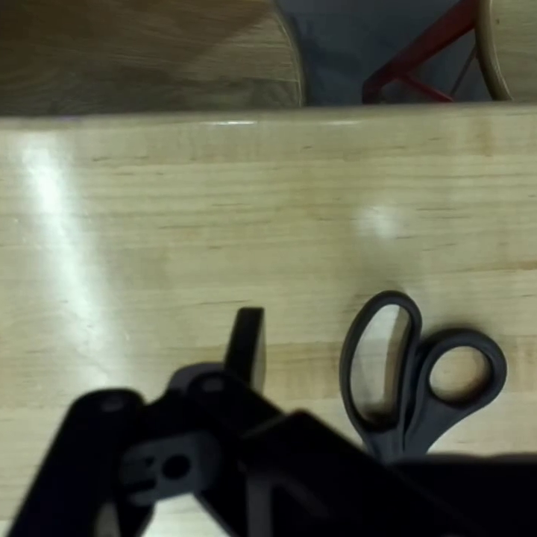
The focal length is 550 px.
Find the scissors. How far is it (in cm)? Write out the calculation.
Pixel: (399, 437)
Edge pixels: (342, 351), (467, 415)
Apparent size = √((467 − 342)² + (415 − 351)²) = 140 px
Actual size ≈ 6.2 cm
Distance from the camera = focal length × actual size ÷ apparent size = 550 × 6.2 ÷ 140 = 24.4 cm
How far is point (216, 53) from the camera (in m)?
0.552
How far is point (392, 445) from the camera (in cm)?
23.9
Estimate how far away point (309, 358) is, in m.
0.241
